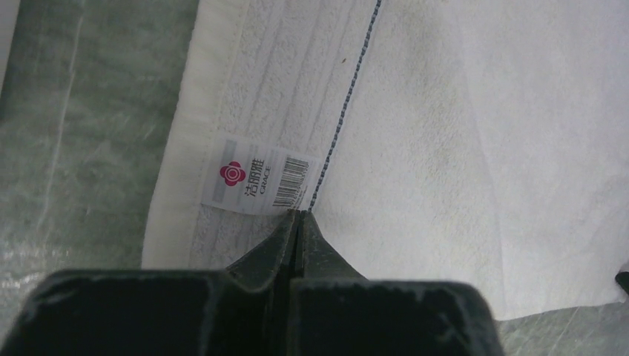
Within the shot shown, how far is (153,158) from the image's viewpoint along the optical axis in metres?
0.119

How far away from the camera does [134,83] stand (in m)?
0.111

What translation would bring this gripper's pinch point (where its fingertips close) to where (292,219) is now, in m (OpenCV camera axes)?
(-0.002, -0.001, -0.021)

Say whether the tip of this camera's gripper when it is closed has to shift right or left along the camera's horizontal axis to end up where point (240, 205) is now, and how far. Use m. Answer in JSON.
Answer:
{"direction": "left", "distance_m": 0.026}

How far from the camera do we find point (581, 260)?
0.323 m

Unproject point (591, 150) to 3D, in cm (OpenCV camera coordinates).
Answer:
(24.4, -2.5, 27.7)

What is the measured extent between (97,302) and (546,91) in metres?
0.280

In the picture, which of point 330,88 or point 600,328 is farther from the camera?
point 600,328

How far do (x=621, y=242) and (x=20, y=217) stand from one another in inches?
20.67

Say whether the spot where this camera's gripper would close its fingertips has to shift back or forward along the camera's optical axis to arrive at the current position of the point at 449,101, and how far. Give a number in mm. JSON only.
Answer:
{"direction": "forward", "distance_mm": 35}

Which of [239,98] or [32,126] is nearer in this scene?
[32,126]

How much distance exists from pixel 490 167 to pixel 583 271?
0.747ft

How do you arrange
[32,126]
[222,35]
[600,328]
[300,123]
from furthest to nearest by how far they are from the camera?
[600,328]
[300,123]
[222,35]
[32,126]

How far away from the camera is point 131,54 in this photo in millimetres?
108

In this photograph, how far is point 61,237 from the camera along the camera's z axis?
0.111 m

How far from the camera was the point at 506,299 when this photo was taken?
269mm

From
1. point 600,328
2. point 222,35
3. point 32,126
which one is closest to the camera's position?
point 32,126

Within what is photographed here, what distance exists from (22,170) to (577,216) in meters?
0.393

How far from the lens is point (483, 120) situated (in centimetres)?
20.2

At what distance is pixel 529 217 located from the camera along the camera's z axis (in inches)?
10.00

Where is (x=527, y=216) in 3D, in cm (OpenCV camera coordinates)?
(17.1, 2.9, 25.3)

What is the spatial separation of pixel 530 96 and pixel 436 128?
0.091 metres

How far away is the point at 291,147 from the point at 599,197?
1.092 ft

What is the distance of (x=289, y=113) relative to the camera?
0.461 ft

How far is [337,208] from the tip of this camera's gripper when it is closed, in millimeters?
24

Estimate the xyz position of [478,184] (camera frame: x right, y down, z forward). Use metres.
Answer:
(0.110, 0.003, 0.213)

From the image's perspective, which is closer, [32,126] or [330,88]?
[32,126]
